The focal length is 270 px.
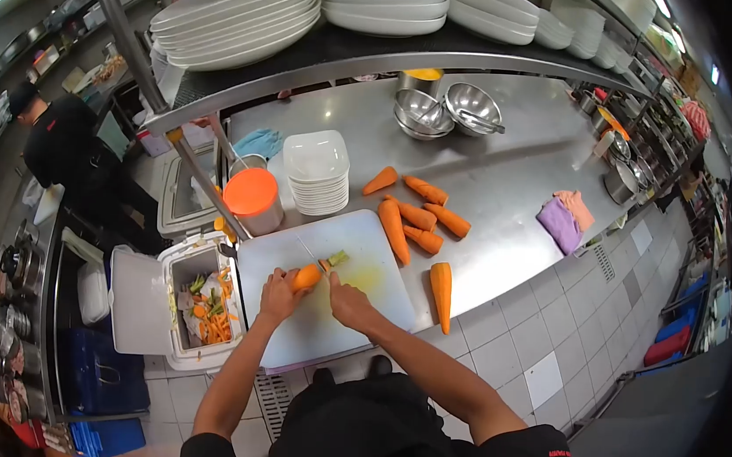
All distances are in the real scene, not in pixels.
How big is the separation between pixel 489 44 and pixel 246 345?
73.1 cm

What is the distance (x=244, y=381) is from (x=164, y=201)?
97.5 centimetres

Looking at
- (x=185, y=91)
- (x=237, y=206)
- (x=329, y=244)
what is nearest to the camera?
(x=185, y=91)

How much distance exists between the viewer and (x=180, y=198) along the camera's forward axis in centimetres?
101.3

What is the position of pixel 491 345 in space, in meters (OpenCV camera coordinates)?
(0.768, 0.689, 1.389)

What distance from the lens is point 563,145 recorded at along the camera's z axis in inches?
41.94

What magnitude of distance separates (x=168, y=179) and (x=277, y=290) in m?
0.922

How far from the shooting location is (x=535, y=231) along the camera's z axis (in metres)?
0.782

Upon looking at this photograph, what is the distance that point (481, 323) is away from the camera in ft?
4.695

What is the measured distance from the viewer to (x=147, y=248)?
1539 millimetres

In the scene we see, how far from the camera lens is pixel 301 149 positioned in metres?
0.610

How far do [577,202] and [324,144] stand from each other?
3.234ft

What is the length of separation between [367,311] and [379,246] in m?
0.257

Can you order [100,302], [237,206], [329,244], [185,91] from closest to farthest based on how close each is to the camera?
[185,91]
[237,206]
[329,244]
[100,302]

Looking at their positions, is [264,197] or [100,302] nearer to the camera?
[264,197]

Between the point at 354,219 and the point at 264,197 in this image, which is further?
the point at 354,219

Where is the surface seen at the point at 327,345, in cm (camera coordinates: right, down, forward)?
(-8.2, 26.5, 57.0)

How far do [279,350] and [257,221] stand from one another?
0.341 meters

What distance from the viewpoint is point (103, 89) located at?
3.972 feet

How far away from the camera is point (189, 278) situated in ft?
3.151

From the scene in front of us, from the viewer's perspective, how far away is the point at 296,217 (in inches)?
30.65

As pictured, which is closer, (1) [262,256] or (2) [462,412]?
(2) [462,412]

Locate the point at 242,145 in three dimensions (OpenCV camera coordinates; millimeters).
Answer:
(-432, -297, 853)
